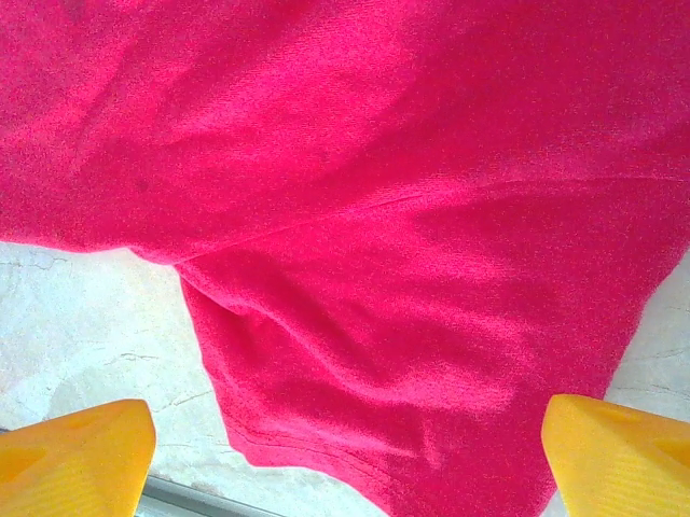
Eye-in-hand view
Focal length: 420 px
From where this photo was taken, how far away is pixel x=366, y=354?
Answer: 17.7cm
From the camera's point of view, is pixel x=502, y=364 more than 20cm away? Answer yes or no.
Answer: No
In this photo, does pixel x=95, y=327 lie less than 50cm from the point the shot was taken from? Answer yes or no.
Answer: Yes
